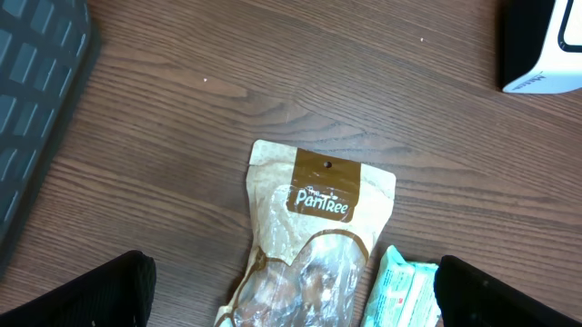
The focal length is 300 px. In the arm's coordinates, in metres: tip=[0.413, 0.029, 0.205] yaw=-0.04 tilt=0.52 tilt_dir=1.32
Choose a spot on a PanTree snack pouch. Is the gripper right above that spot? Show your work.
PanTree snack pouch: at (322, 195)
Spot straight below the gripper: (267, 209)
Gap right in the image ≈ 0.053 m
Gap up in the image ≈ 0.013 m
Image right, in the arm's axes = (cos(yaw), sin(yaw)) = (cos(-0.04), sin(-0.04)) = (0.999, -0.040)
Image up, in the arm's axes = (-sin(yaw), cos(yaw)) = (0.040, 0.999)
Move = gap right * image right + gap up * image up = 0.053 * (0.999, -0.040) + 0.013 * (0.040, 0.999) = (0.053, 0.011) m
Target = tip + move = (0.413, 0.029) + (0.053, 0.011) = (0.466, 0.040) m
Distance to move = sqrt(0.053^2 + 0.011^2) = 0.054 m
Lined up (within 0.02 m)? 0.054 >= 0.02, so no
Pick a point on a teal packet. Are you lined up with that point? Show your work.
Teal packet: at (403, 307)
Spot straight below the gripper: (267, 209)
Gap right in the image ≈ 0.135 m
Gap up in the image ≈ -0.097 m
Image right, in the arm's axes = (cos(yaw), sin(yaw)) = (cos(-0.04), sin(-0.04)) = (0.999, -0.040)
Image up, in the arm's axes = (-sin(yaw), cos(yaw)) = (0.040, 0.999)
Move = gap right * image right + gap up * image up = 0.135 * (0.999, -0.040) + (-0.097) * (0.040, 0.999) = (0.131, -0.102) m
Target = tip + move = (0.413, 0.029) + (0.131, -0.102) = (0.544, -0.073) m
Distance to move = sqrt(0.131^2 + (-0.102)^2) = 0.166 m
Lined up (within 0.02 m)? 0.166 >= 0.02, so no
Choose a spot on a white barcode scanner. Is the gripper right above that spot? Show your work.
White barcode scanner: at (542, 63)
Spot straight below the gripper: (267, 209)
Gap right in the image ≈ 0.258 m
Gap up in the image ≈ 0.141 m
Image right, in the arm's axes = (cos(yaw), sin(yaw)) = (cos(-0.04), sin(-0.04)) = (0.999, -0.040)
Image up, in the arm's axes = (-sin(yaw), cos(yaw)) = (0.040, 0.999)
Move = gap right * image right + gap up * image up = 0.258 * (0.999, -0.040) + 0.141 * (0.040, 0.999) = (0.263, 0.131) m
Target = tip + move = (0.413, 0.029) + (0.263, 0.131) = (0.676, 0.160) m
Distance to move = sqrt(0.263^2 + 0.131^2) = 0.294 m
Lined up (within 0.02 m)? 0.294 >= 0.02, so no
